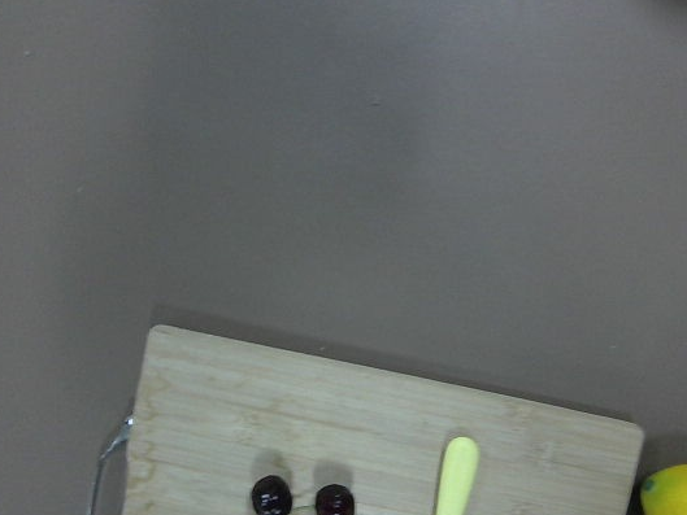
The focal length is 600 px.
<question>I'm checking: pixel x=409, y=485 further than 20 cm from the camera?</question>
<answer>Yes</answer>
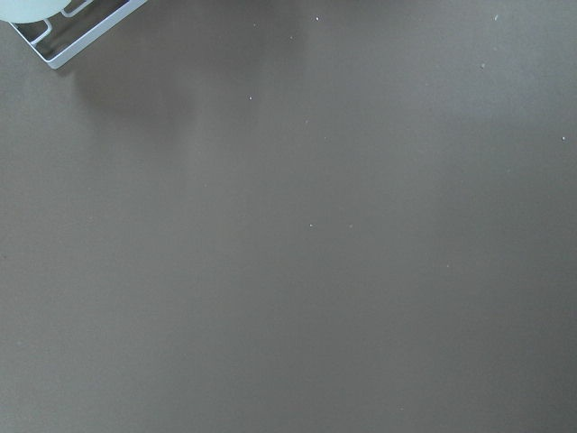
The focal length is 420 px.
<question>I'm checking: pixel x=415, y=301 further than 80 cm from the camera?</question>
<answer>No</answer>
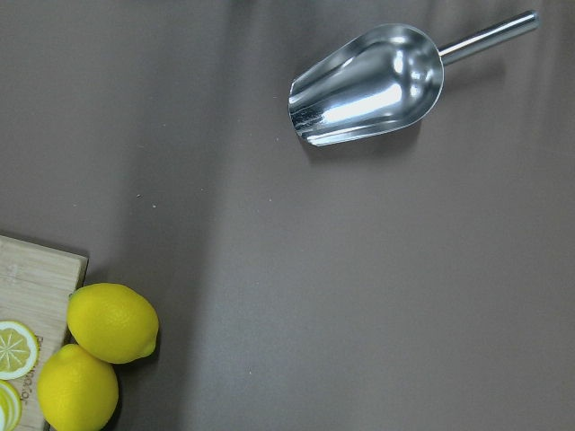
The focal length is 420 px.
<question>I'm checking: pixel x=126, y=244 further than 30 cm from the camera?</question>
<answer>Yes</answer>
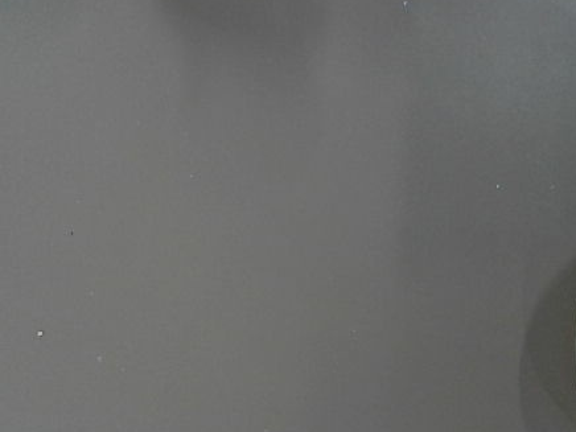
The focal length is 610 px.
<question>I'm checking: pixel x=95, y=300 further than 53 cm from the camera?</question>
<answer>No</answer>
